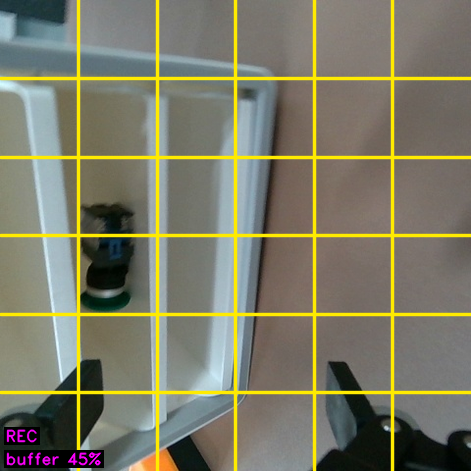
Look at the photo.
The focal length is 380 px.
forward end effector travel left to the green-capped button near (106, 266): 11.9 centimetres
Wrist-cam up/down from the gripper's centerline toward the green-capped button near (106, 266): Up
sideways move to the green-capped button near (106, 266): Left by 8.7 centimetres
